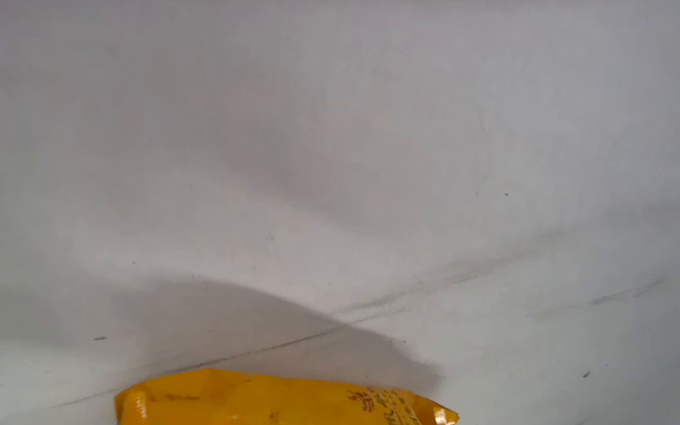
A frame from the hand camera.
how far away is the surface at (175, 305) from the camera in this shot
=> Its depth is about 11.9 centimeters.
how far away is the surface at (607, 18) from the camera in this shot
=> Its depth is about 19.2 centimeters.
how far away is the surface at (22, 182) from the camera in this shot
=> Its depth is about 9.7 centimeters.
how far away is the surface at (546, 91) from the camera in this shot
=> Its depth is about 18.1 centimeters.
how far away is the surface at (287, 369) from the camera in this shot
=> Its depth is about 13.9 centimeters.
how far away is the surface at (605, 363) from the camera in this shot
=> Its depth is about 21.4 centimeters.
